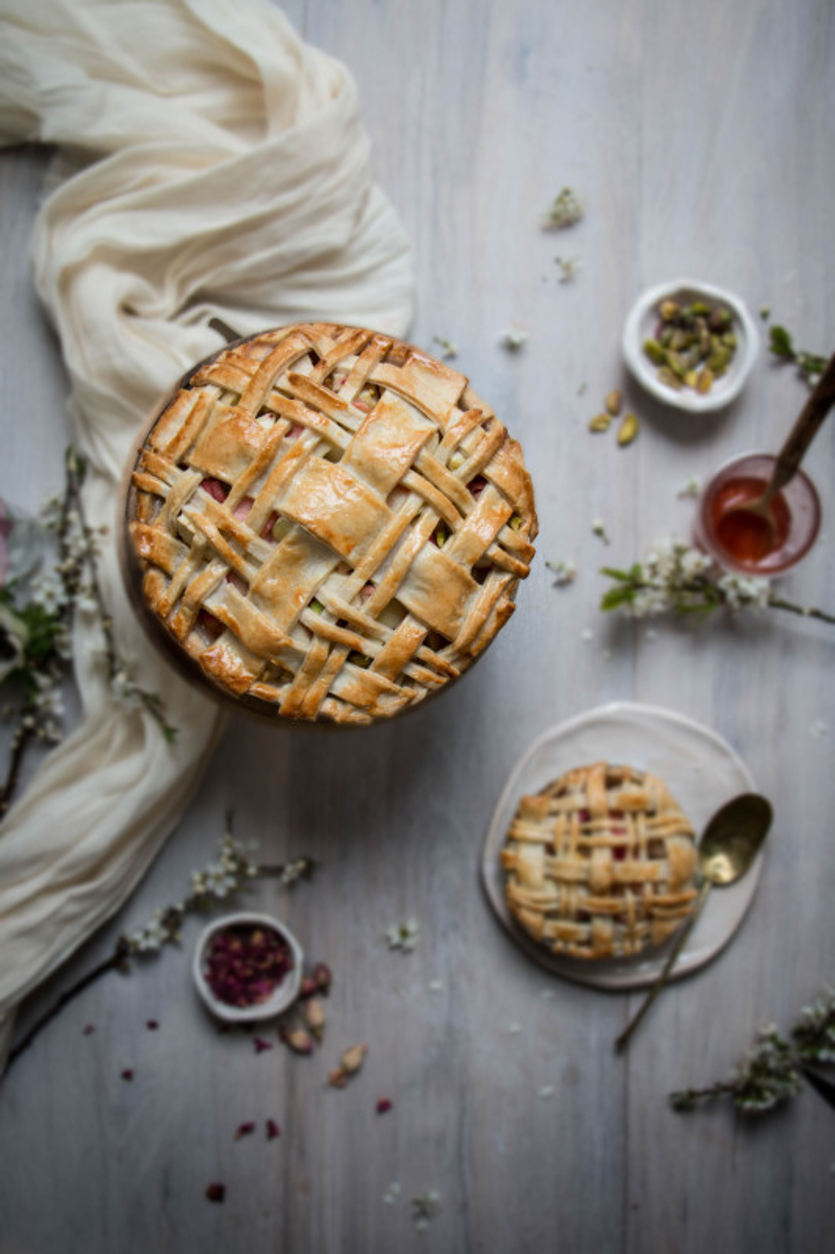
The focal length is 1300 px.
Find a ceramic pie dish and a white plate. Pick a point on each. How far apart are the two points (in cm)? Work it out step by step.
Ceramic pie dish: pixel (326, 524), depth ≈ 59.3 cm
White plate: pixel (685, 781), depth ≈ 80.2 cm
Gap across the image ≈ 25.1 cm
Depth gap = 80.2 - 59.3 = 20.9 cm
Straight-line distance = √(gap across the image² + depth gap²) = √(25.1² + 20.9²) = 32.7 cm
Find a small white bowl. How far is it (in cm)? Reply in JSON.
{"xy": [646, 331], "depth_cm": 80.4}
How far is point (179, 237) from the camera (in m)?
0.748
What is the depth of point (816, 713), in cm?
82.5
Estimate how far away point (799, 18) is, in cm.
82.5
